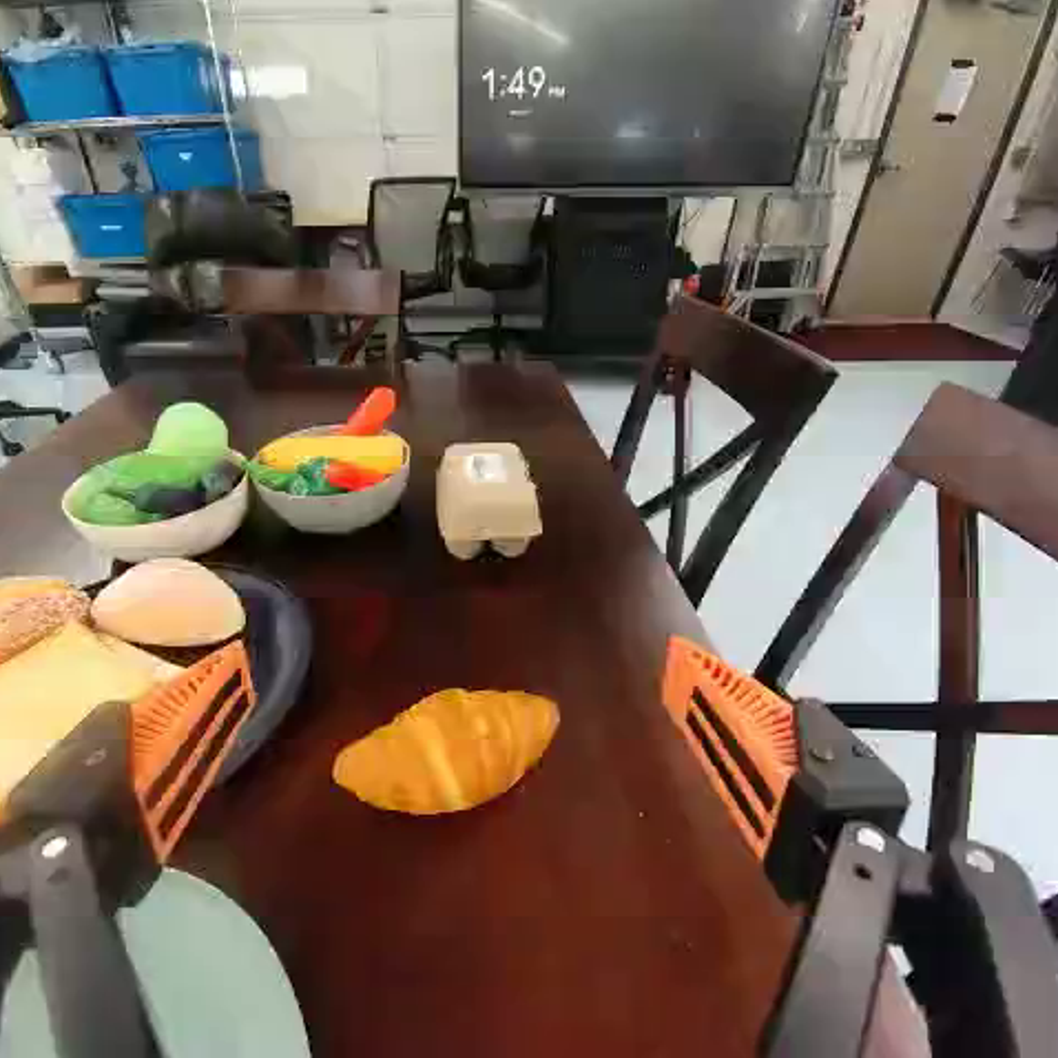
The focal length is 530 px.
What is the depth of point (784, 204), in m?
3.406
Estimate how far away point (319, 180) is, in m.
2.978
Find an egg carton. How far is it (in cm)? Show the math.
Position in the image: (485, 501)
Edges: (437, 501), (538, 501)
Size in the image = 538 - 437 = 101 px
True size ~ 9.3 cm
Depth = focal length * true size / size in the image = 530 * 9.3 / 101 = 48.8 cm
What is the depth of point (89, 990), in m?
0.082
